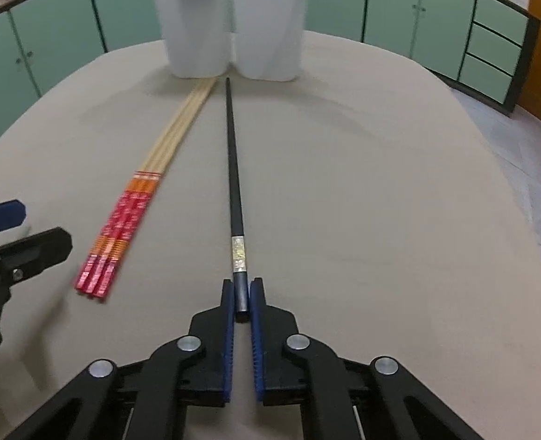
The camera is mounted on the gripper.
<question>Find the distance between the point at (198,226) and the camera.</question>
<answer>~14.8 cm</answer>
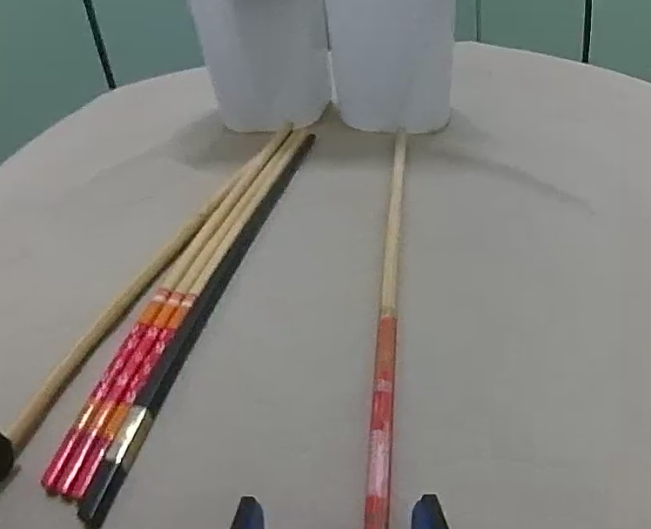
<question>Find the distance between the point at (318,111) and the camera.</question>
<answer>~31.2 cm</answer>
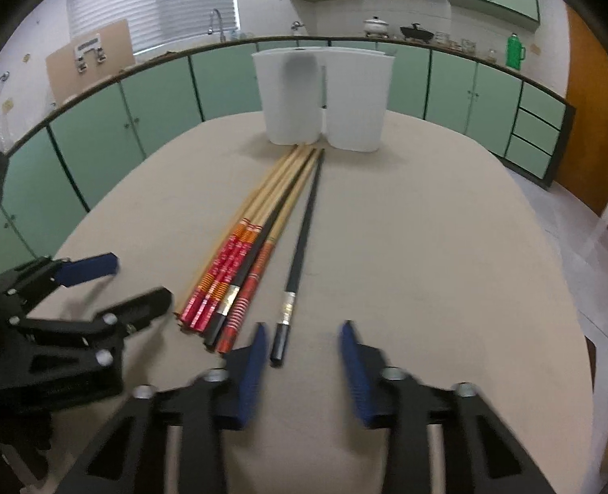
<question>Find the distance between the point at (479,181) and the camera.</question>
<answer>~21.8 cm</answer>
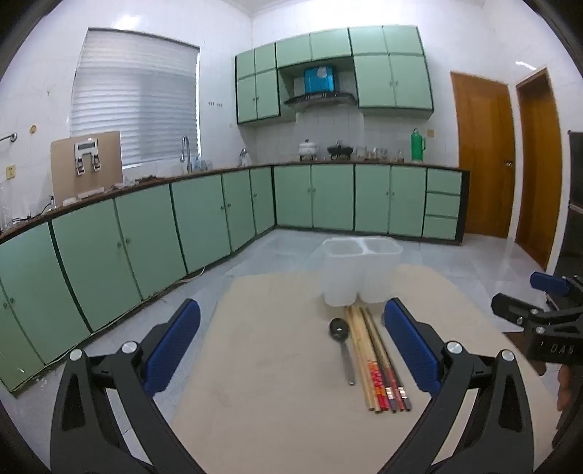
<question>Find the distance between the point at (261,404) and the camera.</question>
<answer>~23.2 cm</answer>
